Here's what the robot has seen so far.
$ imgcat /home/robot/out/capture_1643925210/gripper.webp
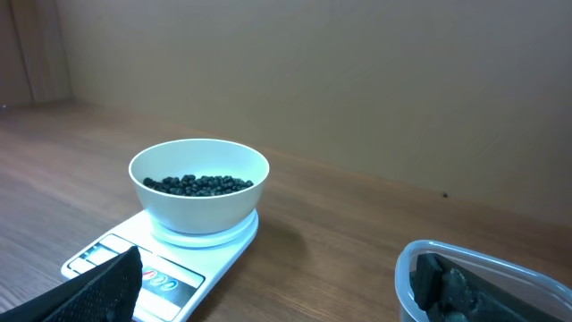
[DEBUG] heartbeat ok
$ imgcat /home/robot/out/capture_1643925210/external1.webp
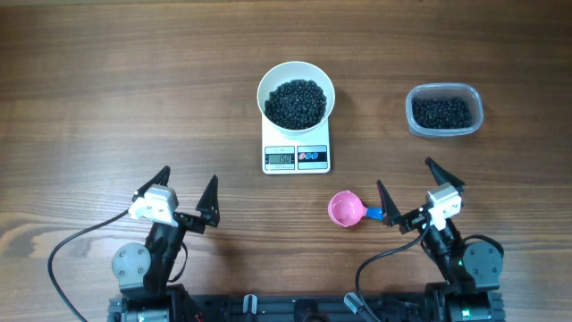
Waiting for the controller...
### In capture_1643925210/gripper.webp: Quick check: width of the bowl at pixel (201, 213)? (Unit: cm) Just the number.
13

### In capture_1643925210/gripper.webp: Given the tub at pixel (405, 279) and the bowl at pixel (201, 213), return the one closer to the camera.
tub

